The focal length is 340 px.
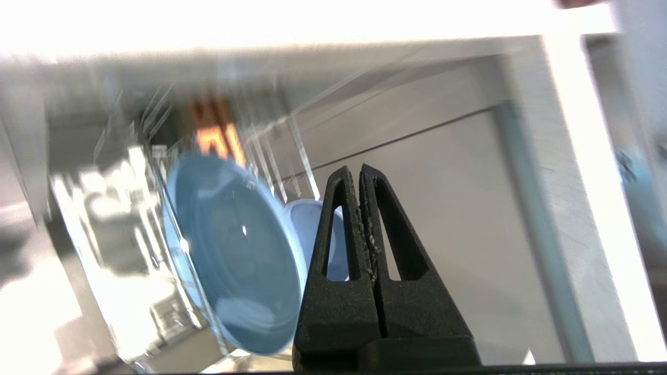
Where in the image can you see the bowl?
(312, 235)

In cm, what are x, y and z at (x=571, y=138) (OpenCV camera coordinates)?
(19.5, -4.4, 27.6)

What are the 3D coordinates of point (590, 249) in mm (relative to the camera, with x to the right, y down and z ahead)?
(221, 50, 290)

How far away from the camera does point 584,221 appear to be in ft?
0.94

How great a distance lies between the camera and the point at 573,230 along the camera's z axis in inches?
11.62

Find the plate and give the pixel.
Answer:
(234, 250)

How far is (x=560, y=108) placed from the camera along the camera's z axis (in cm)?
27.2

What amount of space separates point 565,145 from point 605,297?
0.450 feet

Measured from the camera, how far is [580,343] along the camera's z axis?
327 mm

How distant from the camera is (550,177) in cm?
29.7

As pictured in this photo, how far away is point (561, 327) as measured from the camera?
0.34m

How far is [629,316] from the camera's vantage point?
0.29 m

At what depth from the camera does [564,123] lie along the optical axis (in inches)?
10.79
